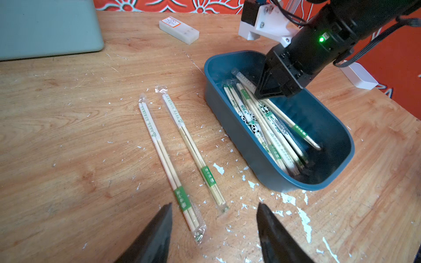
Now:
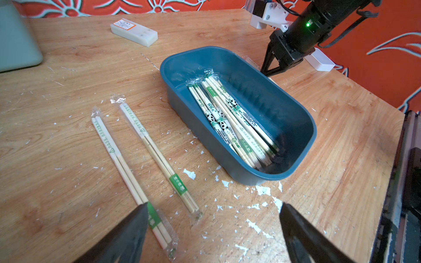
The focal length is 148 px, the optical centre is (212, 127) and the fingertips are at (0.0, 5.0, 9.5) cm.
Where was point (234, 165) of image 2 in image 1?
[265, 167]
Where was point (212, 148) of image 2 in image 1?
[243, 148]
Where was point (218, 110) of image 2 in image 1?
[250, 113]
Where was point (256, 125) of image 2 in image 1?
[286, 133]
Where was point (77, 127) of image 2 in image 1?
[126, 109]
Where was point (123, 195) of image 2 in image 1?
[160, 175]
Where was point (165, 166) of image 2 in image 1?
[197, 157]
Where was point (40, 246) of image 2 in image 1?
[93, 204]
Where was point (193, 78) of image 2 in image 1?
[229, 79]
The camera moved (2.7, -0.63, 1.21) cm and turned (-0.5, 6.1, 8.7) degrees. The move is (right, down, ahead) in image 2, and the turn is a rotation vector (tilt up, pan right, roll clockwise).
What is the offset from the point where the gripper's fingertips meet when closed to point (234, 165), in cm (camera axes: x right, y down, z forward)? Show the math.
Match in image 1: (265, 167)
Lens distortion: small
Without the rotation = (265, 167) rotated by (0.5, -6.1, -8.7) degrees = (253, 157)
Shift in x = 253 − 234 = 19 px
Pixels from centre = 253 − 212 = 41 px
Depth = (focal length × move right − pixels from centre × move ahead) ÷ shift = (148 × 2.7 − 41 × 1.21) ÷ 19 = (399.6 − 49.61) ÷ 19 = 349.99 ÷ 19 = 18.4 cm
Right of the camera ≈ 2.8 cm
Down from the camera ≈ 4.5 cm
From the fingertips = (right, down, depth) − fingertips = (2.8, 4.5, 18.4) − (0.0, 5.0, 9.5) = (2.8, -0.5, 8.9) cm
Between the fingers? no
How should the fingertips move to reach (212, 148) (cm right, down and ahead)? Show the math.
Match in image 1: (243, 148)
Lens distortion: small
Without the rotation = (243, 148) rotated by (0.5, -6.1, -8.7) degrees = (230, 143)
Shift in x = 230 − 212 = 18 px
Pixels from centre = 230 − 212 = 18 px
Depth = (focal length × move right − pixels from centre × move ahead) ÷ shift = (148 × 2.7 − 18 × 1.21) ÷ 18 = (399.6 − 21.78) ÷ 18 = 377.82 ÷ 18 = 21.0 cm
Right of the camera ≈ 0.0 cm
Down from the camera ≈ 2.8 cm
From the fingertips = (right, down, depth) − fingertips = (0.0, 2.8, 21.0) − (0.0, 5.0, 9.5) = (0.0, -2.2, 11.5) cm
Between the fingers? no
